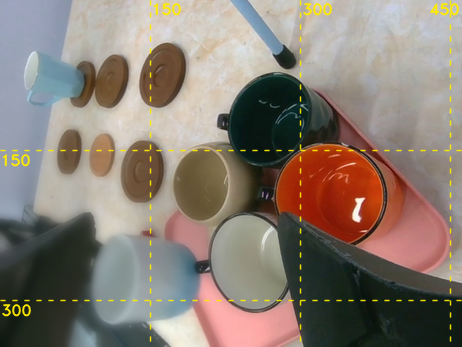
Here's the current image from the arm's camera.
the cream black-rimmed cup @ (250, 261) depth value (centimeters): 30
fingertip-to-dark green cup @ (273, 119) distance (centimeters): 25
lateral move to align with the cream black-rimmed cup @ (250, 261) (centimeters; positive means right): 6
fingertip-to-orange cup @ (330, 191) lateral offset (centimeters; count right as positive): 14
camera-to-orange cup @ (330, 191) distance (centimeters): 32
